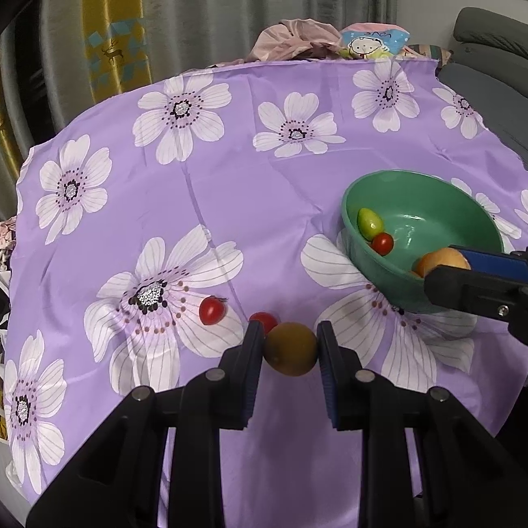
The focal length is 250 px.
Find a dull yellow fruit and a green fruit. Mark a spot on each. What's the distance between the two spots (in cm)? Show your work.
Dull yellow fruit: at (446, 255), depth ≈ 10.2 cm
Green fruit: at (370, 224), depth ≈ 31.4 cm
Difference in the image plane ≈ 5.7 cm
Depth difference = 31.4 − 10.2 = 21.2 cm
Distance = √(difference in the image plane² + depth difference²) = √(5.7² + 21.2²) = 22.0 cm
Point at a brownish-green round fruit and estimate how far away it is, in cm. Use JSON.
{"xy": [291, 343], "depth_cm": 10.3}
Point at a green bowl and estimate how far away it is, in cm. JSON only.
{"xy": [426, 215], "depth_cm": 33.5}
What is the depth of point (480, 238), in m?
0.262
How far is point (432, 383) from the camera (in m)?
0.172
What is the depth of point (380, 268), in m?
0.221
